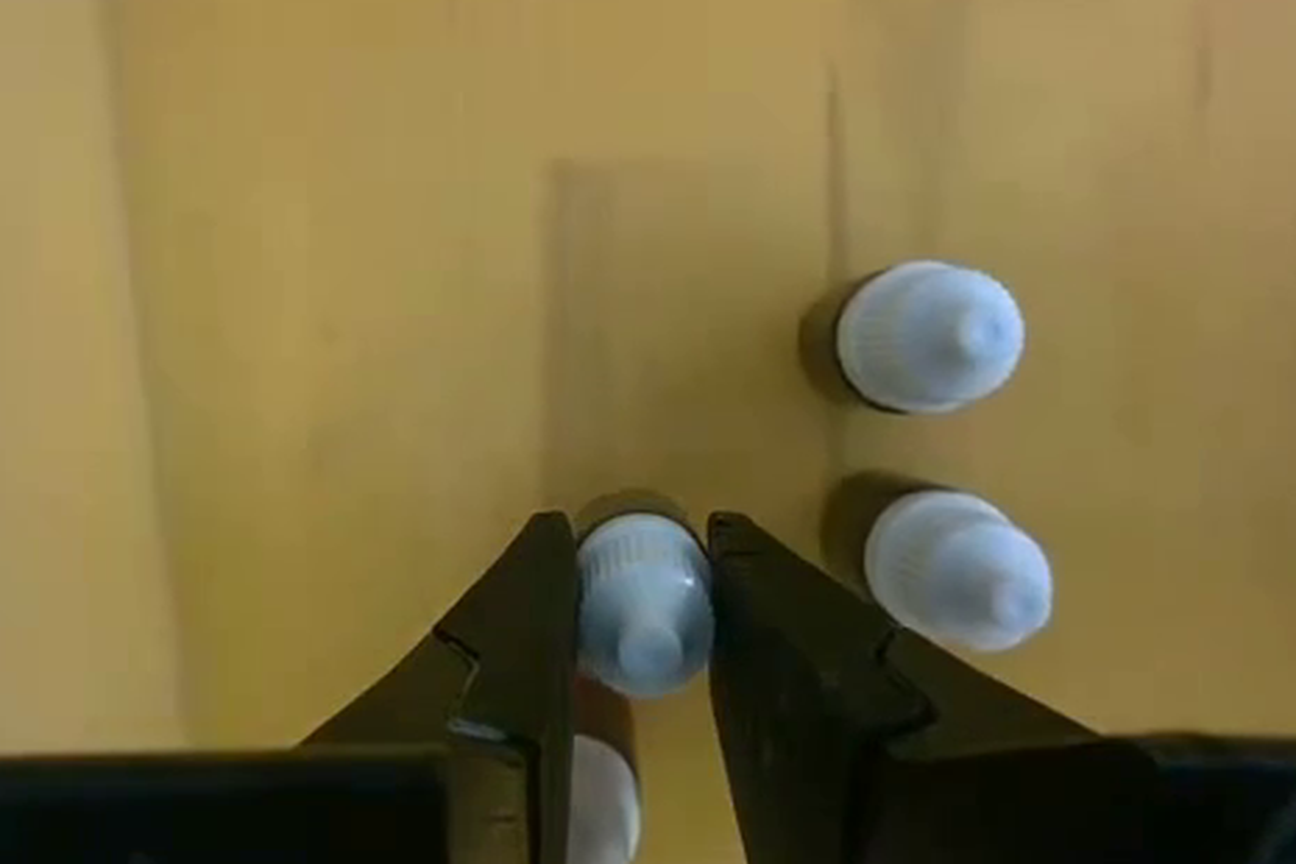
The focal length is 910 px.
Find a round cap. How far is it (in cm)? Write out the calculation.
Position in the image: (929, 330)
Edges: (837, 337), (1024, 337)
Size in the image = 1024 − 837 = 187 px
Physical size ≈ 2.1 cm
Depth = focal length × physical size ÷ size in the image = 910 × 2.1 ÷ 187 = 10.2 cm
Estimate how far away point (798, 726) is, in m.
0.075
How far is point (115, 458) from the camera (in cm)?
14.5
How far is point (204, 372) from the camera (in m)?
0.144
